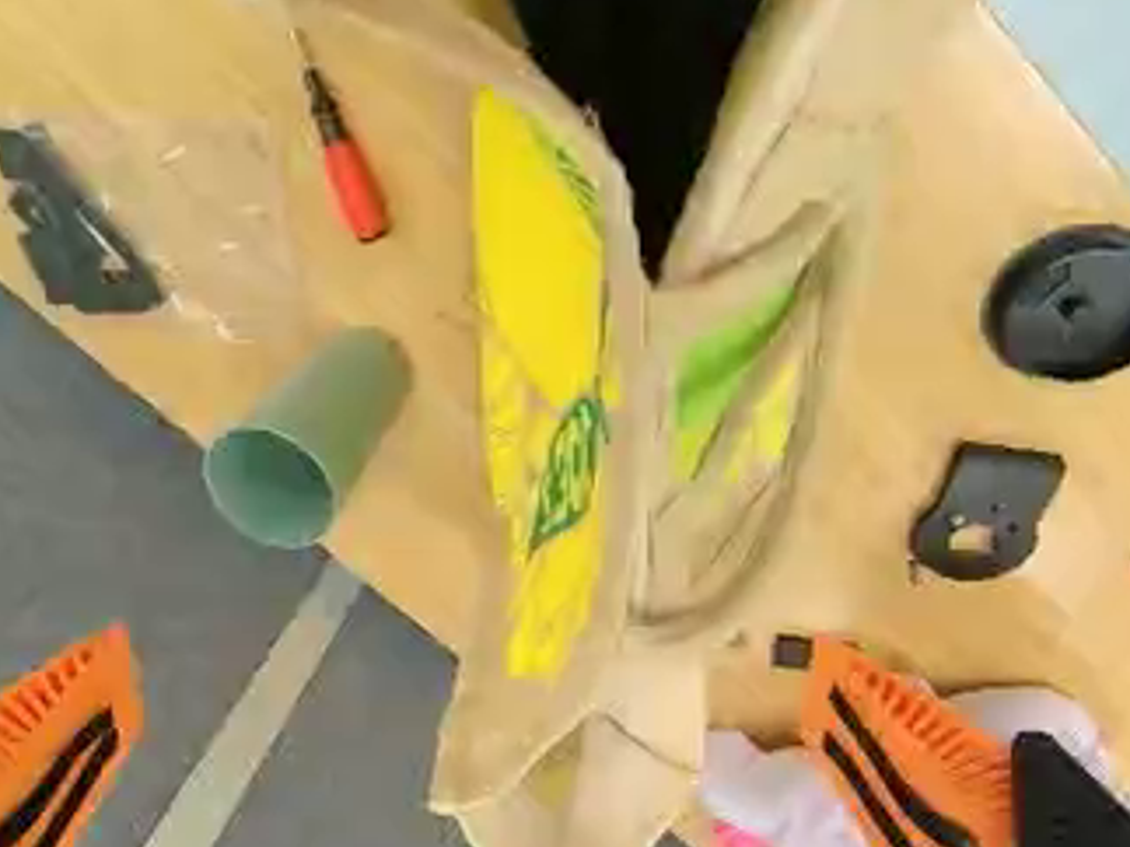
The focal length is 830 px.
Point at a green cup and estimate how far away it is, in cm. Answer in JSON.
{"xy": [306, 435], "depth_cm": 49.7}
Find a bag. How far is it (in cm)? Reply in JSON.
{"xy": [554, 379], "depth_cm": 45.4}
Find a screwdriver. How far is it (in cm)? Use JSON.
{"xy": [344, 162], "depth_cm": 54.9}
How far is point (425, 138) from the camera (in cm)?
54.4
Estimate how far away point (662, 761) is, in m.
0.39
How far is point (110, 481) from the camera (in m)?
0.71
